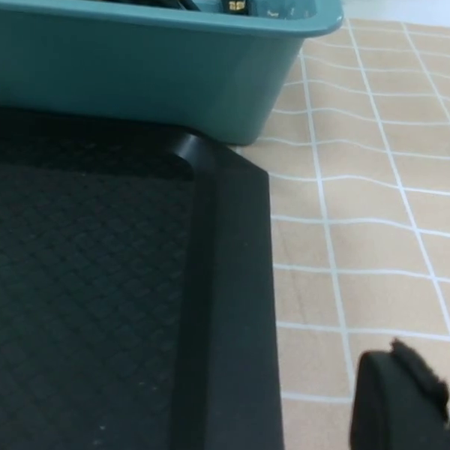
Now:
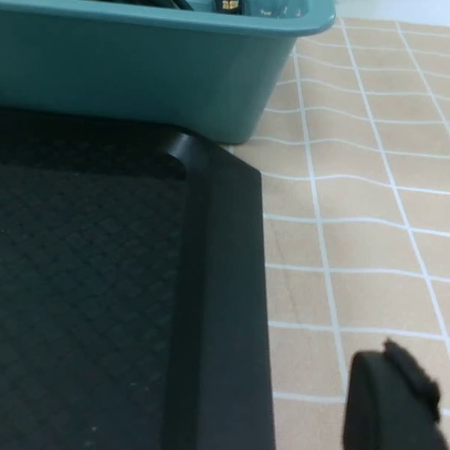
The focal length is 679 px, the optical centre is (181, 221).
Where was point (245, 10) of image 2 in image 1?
[252, 10]
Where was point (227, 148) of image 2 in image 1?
[234, 148]
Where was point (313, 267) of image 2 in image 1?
[320, 268]
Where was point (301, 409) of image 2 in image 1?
[309, 409]
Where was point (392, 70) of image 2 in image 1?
[399, 71]
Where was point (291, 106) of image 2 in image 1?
[298, 107]
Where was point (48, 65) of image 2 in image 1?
[56, 66]
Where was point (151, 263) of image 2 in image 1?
[158, 263]
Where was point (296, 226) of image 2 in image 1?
[303, 227]
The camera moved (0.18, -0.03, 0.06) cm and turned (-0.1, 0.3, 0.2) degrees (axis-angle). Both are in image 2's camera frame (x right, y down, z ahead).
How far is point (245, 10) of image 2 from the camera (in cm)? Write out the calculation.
Match in image 1: (252, 10)
Lens distortion: small
Corrected for the turn = (252, 10) rotated by (0.1, -0.3, -0.2) degrees = (248, 9)
Parallax in x = 248 - 245 = 3 px, too small to triangulate
Depth: about 56.8 cm
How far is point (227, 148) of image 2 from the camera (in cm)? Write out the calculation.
Match in image 1: (234, 148)
Lens distortion: small
Corrected for the turn = (234, 148) rotated by (0.1, -0.3, -0.2) degrees = (230, 147)
Parallax in x = 230 - 227 = 3 px, too small to triangulate
Depth: about 43.0 cm
